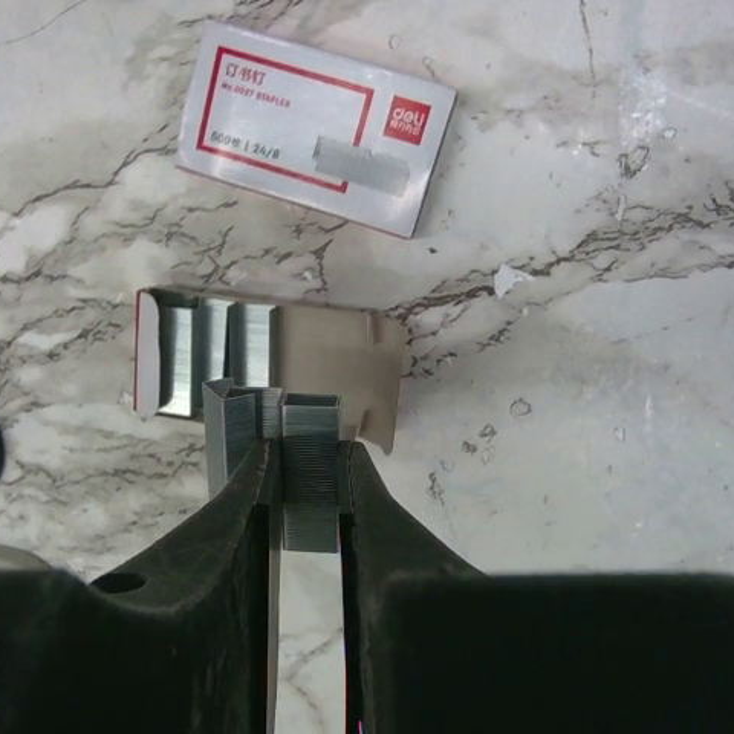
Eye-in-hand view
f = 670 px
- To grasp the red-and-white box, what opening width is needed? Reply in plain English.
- Just about 0.038 m.
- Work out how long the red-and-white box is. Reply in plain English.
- It measures roughly 0.068 m.
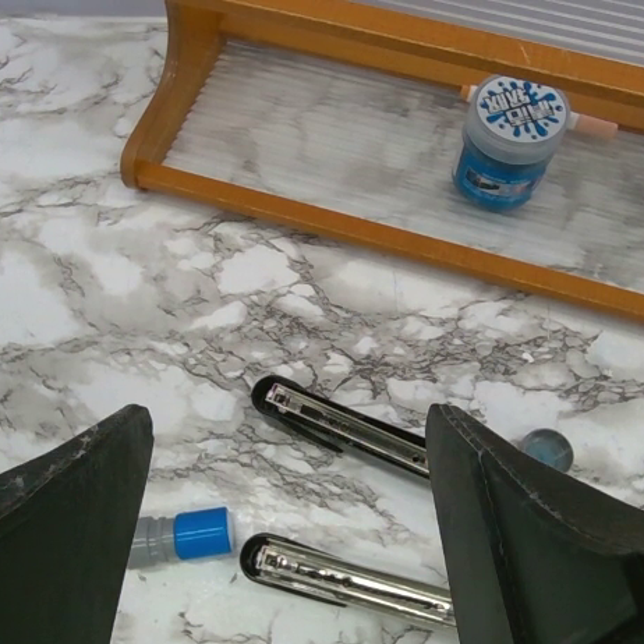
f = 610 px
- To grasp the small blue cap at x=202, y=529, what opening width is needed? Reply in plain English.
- Just about 0.033 m.
